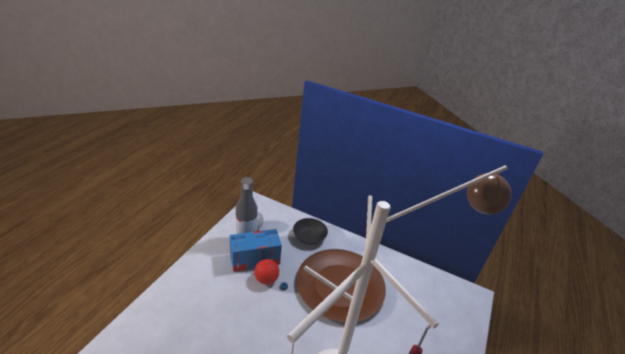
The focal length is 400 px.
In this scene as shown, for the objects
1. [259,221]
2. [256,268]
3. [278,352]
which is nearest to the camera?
[278,352]

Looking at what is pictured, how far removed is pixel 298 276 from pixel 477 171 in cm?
71.4

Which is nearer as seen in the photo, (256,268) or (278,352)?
(278,352)

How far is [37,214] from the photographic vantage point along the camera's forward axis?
8.002ft

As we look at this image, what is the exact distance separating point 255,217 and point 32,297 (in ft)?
5.238

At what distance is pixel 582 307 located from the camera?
2.315 meters

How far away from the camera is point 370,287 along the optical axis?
3.574 feet

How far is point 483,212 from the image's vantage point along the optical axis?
0.621 metres

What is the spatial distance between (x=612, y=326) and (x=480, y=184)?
2.291m

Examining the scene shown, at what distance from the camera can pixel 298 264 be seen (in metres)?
1.137

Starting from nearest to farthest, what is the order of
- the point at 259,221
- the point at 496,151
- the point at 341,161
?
1. the point at 259,221
2. the point at 496,151
3. the point at 341,161

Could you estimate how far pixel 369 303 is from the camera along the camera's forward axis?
1.043m

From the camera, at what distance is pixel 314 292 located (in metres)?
1.056

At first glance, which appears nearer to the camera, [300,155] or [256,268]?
[256,268]

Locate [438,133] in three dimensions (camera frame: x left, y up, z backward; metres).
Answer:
(-0.425, 0.147, -1.352)

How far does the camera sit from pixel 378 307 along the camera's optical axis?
40.56 inches

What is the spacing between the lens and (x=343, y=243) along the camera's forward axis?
1221 mm

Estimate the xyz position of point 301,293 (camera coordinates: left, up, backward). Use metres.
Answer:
(0.030, -0.301, -1.042)

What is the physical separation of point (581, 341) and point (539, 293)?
0.318 meters

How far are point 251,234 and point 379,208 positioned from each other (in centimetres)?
59.1

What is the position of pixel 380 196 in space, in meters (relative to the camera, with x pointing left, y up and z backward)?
(-0.270, -0.077, -1.592)

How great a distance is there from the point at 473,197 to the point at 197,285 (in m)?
0.736
